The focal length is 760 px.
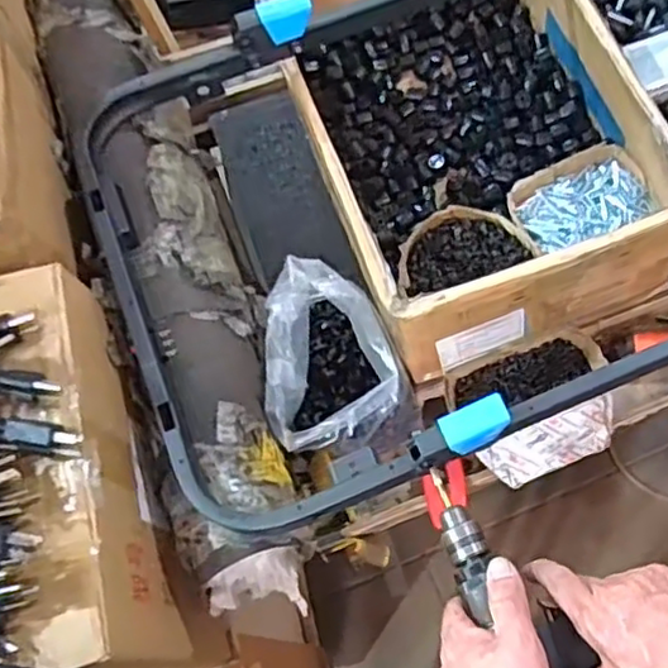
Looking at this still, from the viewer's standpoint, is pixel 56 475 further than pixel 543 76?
No

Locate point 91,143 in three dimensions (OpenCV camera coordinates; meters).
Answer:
(-0.230, -0.186, 0.834)

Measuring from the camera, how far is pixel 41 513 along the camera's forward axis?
0.63 meters

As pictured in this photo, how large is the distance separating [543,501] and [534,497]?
19 millimetres

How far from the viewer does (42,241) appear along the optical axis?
0.78 m

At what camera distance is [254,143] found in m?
1.07

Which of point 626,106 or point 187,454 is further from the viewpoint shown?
point 626,106

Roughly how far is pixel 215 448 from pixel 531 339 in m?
0.36

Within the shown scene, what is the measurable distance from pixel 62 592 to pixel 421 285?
0.47 metres

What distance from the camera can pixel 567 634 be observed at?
53.1 cm

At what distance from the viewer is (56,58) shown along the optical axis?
37.02 inches

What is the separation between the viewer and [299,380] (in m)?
0.78

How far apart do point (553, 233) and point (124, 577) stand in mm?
557

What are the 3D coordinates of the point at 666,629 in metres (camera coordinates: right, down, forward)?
(0.228, 0.204, 0.475)

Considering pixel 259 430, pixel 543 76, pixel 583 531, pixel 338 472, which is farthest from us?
pixel 583 531

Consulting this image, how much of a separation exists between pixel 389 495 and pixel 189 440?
28.1 cm

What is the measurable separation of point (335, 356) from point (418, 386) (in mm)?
111

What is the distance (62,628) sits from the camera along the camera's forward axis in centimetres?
58.7

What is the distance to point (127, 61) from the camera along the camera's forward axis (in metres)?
0.91

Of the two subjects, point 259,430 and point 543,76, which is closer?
point 259,430

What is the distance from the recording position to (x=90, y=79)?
90.5cm

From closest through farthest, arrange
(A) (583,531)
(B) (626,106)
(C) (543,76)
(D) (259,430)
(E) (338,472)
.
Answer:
(E) (338,472), (D) (259,430), (B) (626,106), (C) (543,76), (A) (583,531)

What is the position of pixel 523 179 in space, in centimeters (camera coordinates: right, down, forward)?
(22.9, -18.3, 89.1)
